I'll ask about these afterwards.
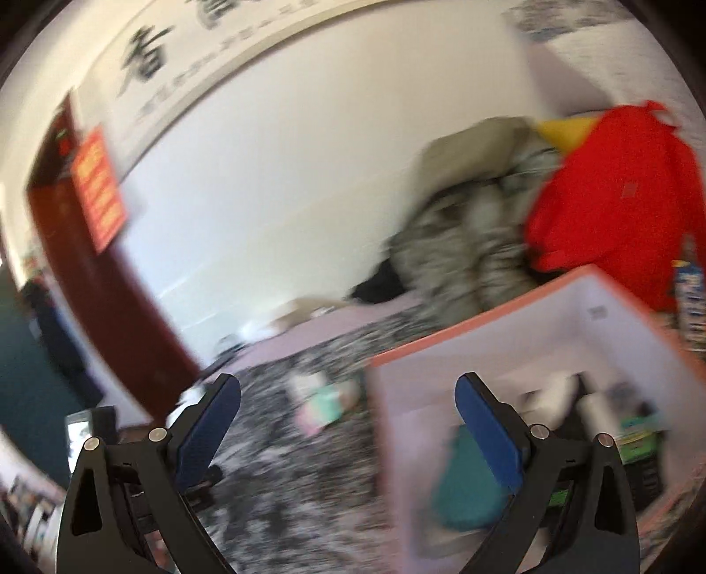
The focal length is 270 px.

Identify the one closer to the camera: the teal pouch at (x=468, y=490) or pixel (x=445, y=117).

The teal pouch at (x=468, y=490).

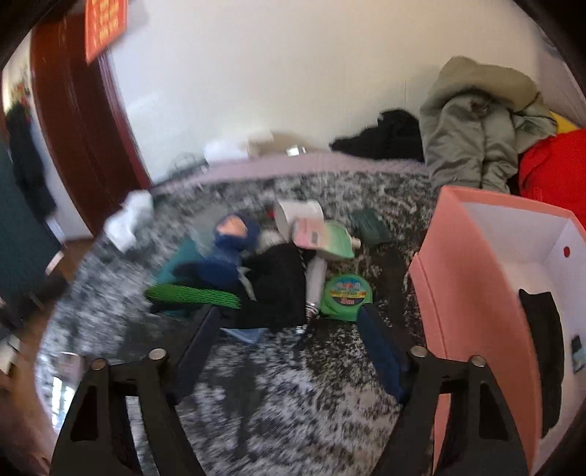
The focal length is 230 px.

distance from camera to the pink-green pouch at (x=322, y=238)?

0.272 m.

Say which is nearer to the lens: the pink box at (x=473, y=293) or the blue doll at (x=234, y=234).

The pink box.

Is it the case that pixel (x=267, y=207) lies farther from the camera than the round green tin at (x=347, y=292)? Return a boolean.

True

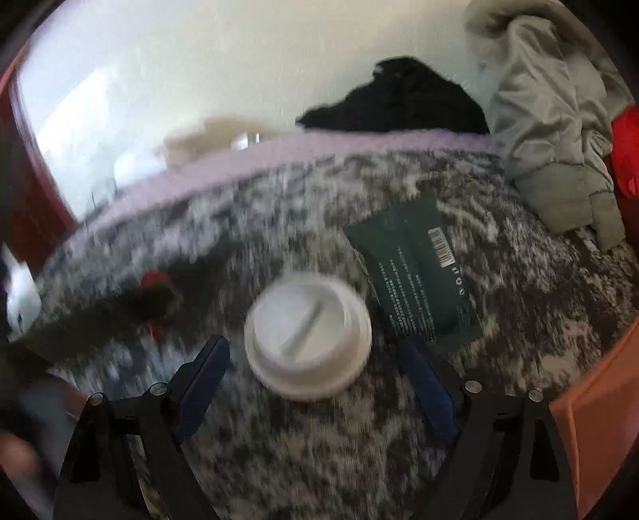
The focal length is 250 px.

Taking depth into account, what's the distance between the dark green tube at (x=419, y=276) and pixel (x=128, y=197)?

0.450 m.

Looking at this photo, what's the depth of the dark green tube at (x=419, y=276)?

0.111 m.

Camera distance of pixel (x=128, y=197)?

0.323 m.

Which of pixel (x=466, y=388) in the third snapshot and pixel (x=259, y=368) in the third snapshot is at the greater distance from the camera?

Pixel (x=259, y=368) in the third snapshot.

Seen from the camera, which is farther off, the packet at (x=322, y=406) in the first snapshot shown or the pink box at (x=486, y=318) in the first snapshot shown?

The packet.

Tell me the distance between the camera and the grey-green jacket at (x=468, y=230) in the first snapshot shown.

0.475 m.

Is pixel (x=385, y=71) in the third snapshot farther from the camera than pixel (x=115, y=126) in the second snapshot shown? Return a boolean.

False

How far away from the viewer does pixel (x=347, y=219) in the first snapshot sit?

0.769 m.

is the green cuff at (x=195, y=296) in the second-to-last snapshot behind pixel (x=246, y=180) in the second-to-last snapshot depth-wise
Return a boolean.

False

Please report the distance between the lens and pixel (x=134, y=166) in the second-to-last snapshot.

0.769 m.

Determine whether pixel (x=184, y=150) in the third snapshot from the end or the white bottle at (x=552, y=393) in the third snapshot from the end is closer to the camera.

The white bottle at (x=552, y=393) in the third snapshot from the end.

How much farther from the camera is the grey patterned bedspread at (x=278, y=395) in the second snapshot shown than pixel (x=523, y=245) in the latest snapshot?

0.046 m.

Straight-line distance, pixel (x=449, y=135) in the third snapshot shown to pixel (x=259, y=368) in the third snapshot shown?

0.386 m.

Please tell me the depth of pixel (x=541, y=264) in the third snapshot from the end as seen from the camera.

0.420 m.

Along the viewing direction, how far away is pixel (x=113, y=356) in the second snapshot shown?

0.217 m.

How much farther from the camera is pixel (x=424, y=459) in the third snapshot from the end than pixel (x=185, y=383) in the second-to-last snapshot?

0.231 m.

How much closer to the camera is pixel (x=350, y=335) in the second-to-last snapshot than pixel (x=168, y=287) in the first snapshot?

0.677 m.

